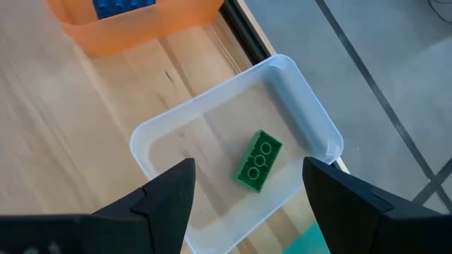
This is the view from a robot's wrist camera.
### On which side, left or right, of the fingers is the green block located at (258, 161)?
right

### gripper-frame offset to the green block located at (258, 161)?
right by 2.2 centimeters; down by 7.3 centimeters; forward by 13.6 centimeters

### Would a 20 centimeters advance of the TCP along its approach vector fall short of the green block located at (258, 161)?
no

